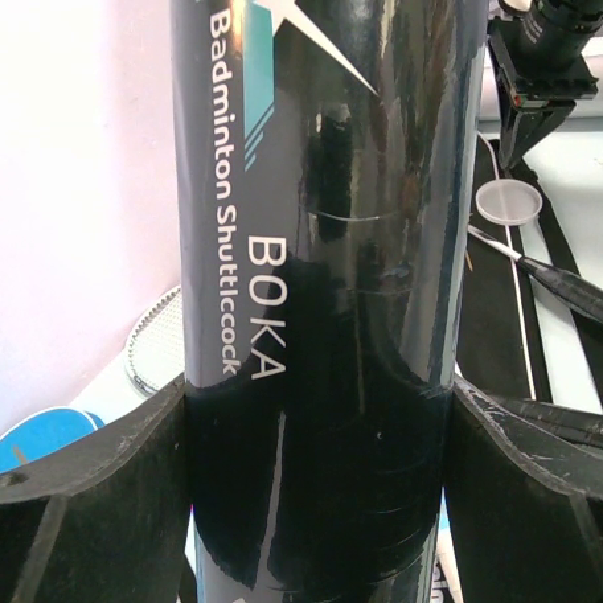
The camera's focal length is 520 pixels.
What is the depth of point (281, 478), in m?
0.102
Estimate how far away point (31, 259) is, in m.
0.606
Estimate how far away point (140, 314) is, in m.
0.717
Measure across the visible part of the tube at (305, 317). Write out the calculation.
True span: about 5.7 cm
Edges: (184, 317), (456, 317)
Apparent span = 456 - 184 = 272 px
